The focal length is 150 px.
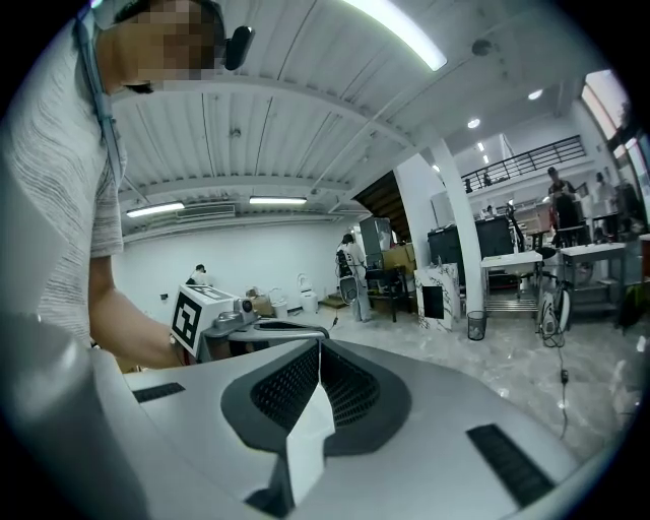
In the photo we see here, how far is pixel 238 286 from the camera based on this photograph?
11.401ft

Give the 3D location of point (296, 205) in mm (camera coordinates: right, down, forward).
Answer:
(-666, -1617, 3974)

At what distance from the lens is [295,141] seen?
72.98 inches

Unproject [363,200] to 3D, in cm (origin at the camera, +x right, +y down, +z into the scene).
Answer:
(113.7, -173.1, 384.4)

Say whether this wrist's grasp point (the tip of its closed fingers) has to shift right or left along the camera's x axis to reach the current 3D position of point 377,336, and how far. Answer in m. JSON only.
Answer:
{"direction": "right", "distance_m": 0.805}

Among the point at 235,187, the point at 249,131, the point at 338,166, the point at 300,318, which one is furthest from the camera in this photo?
the point at 300,318

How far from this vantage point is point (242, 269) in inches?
140.22

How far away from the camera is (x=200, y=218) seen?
283.1cm

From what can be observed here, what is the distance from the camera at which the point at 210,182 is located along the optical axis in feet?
6.77

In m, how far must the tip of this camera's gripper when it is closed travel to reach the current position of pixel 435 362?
1.75

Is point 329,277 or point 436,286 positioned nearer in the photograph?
point 436,286

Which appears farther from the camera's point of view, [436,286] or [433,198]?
[433,198]

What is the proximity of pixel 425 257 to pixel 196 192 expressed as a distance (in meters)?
4.46

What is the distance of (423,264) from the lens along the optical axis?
2.39 metres

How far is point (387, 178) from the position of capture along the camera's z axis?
2.92m

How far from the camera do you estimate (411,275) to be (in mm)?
2556

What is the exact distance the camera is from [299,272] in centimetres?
420.0

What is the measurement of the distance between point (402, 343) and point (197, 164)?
149.08 inches

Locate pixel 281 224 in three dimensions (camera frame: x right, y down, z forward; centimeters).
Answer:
(-107.8, -112.1, 412.0)

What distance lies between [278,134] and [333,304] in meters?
3.62

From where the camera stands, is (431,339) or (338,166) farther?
(338,166)

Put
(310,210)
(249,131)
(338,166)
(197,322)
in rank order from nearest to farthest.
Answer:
(197,322) → (249,131) → (338,166) → (310,210)

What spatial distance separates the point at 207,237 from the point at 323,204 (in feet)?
10.51

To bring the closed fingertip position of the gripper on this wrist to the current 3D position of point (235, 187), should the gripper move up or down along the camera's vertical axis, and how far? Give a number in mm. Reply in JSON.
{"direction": "up", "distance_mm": 1413}

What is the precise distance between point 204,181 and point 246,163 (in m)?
0.79

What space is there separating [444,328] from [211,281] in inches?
177.50

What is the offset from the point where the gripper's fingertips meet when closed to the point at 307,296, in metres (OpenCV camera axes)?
(-0.347, 0.766, 3.897)
